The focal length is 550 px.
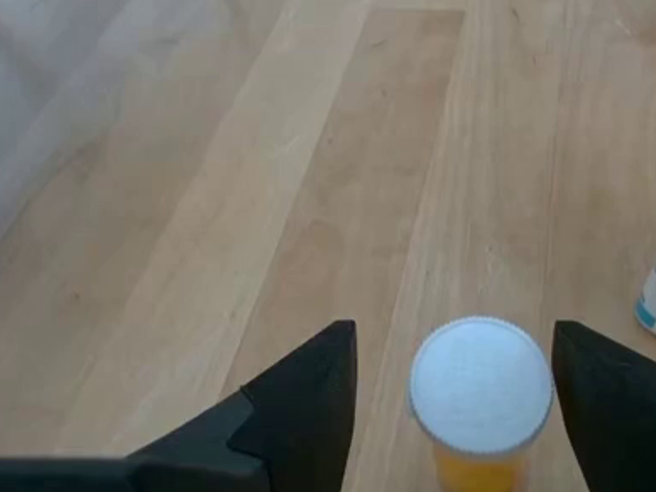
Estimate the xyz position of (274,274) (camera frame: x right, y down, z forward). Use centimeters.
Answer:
(-1.8, 1.0, 19.5)

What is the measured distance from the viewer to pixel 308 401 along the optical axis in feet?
0.246

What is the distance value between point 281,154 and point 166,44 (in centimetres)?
11.1

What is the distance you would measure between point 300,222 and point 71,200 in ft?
0.327

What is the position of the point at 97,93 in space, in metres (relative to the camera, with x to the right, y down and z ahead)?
(-0.109, -0.073, 0.279)

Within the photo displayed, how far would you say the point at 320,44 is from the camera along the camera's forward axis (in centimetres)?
26.8

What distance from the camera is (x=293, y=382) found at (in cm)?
7.9

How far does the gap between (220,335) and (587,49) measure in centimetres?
19.4

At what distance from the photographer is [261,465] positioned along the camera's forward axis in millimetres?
60

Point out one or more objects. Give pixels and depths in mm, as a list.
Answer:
- small orange medicine bottle (479, 428): 98 mm

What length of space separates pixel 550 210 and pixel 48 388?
17.8 cm

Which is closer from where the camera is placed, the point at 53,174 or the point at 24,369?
the point at 24,369

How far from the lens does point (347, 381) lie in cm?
9.7

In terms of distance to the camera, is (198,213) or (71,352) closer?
(71,352)

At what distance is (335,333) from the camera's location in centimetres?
10.0

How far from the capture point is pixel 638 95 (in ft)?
0.685

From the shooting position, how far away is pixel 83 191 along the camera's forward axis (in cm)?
24.0

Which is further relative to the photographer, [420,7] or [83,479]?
[420,7]
